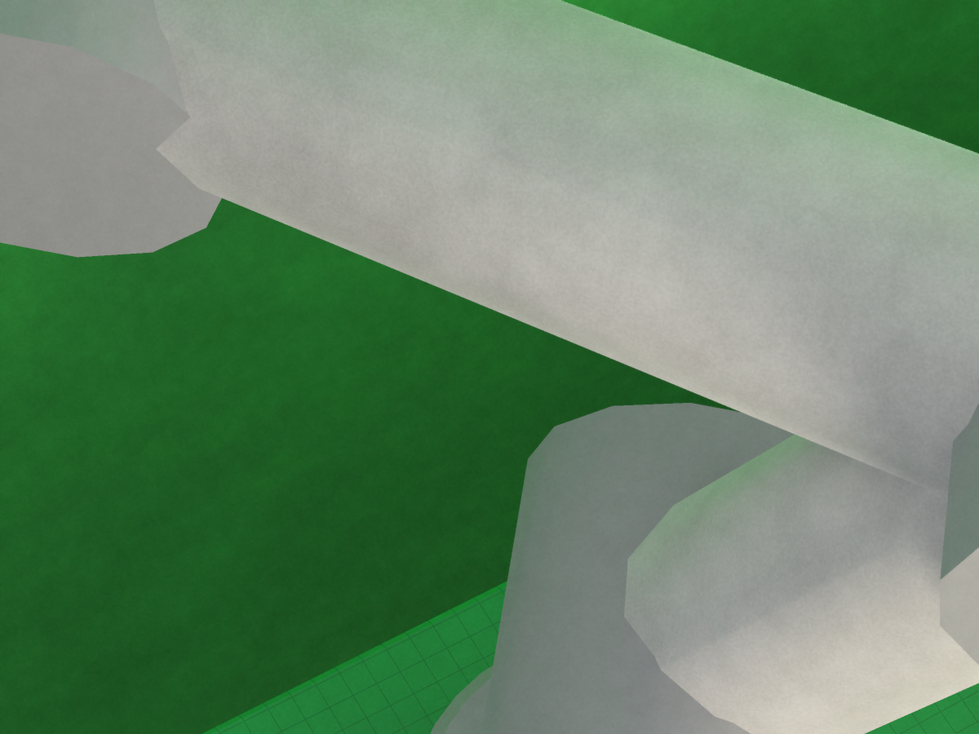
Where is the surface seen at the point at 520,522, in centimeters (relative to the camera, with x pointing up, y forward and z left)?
(-4.0, 81.4, -0.8)

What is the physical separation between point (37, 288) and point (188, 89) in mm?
384

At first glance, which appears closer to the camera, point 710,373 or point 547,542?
point 710,373

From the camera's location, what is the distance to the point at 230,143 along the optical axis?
0.71 meters

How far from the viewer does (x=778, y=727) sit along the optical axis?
74.2 cm

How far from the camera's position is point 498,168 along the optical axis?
67.9 centimetres

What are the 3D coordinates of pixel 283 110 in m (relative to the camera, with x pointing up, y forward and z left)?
(0.057, 0.701, 0.046)

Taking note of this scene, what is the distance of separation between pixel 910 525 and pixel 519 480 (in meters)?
0.81

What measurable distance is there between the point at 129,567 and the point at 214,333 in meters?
0.17

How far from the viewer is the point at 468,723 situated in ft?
2.98

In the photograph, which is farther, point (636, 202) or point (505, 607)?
point (505, 607)

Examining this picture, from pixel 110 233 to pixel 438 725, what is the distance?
21.5 cm

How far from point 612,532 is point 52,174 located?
16.2cm

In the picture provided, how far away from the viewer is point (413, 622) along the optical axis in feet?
5.11

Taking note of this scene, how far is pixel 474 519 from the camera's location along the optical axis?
4.877 ft

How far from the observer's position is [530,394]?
139.7 centimetres

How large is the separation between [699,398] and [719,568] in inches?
30.99

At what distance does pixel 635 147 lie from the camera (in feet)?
2.19

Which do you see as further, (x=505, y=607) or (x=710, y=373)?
(x=505, y=607)

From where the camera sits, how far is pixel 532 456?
82.2 cm

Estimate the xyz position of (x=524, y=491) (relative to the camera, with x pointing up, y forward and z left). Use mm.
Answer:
(-32, 819, -9)
